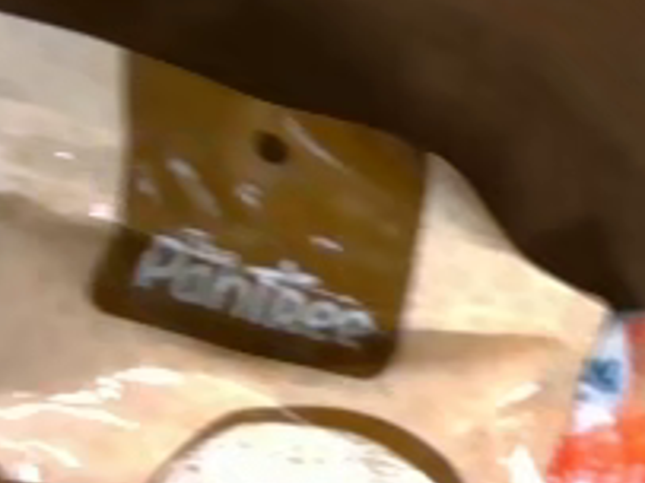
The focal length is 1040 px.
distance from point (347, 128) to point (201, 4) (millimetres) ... 61
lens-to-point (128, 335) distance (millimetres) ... 246
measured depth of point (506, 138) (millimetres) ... 268
